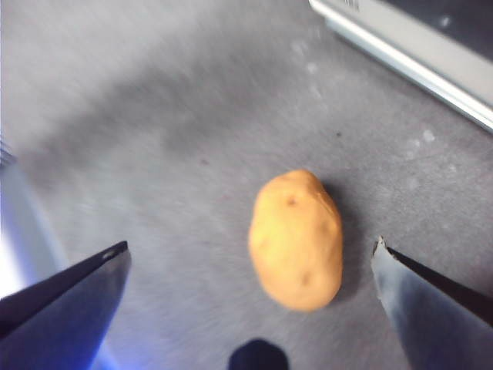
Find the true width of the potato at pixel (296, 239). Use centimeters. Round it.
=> Maybe 6 cm.
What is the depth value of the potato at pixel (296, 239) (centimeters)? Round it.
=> 21 cm, roughly.
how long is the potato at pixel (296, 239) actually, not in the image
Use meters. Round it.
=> I'd guess 0.09 m.
